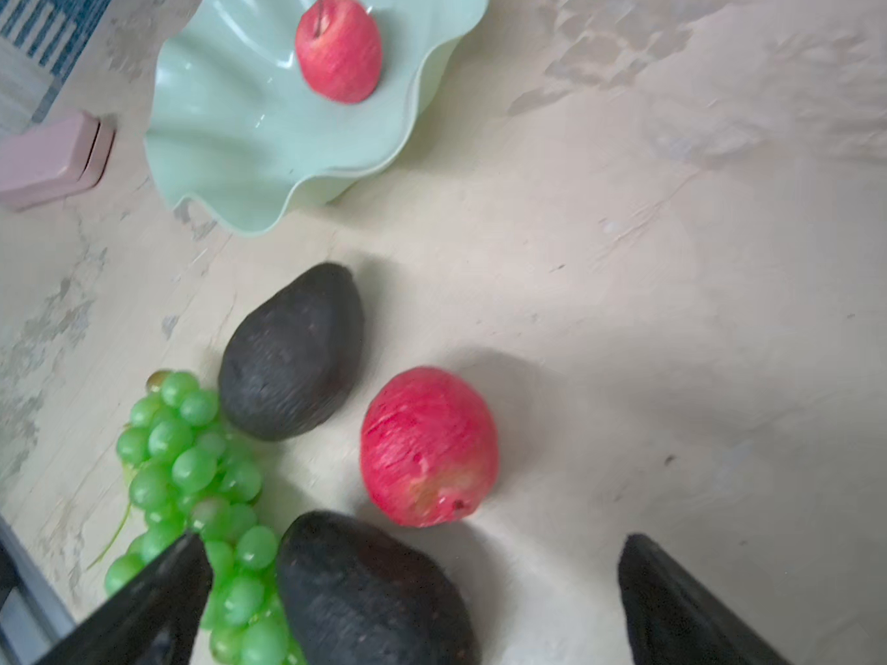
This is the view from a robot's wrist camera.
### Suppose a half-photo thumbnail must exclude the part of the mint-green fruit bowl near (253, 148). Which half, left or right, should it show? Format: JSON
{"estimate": "right"}

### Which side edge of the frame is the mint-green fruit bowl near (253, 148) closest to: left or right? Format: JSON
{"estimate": "left"}

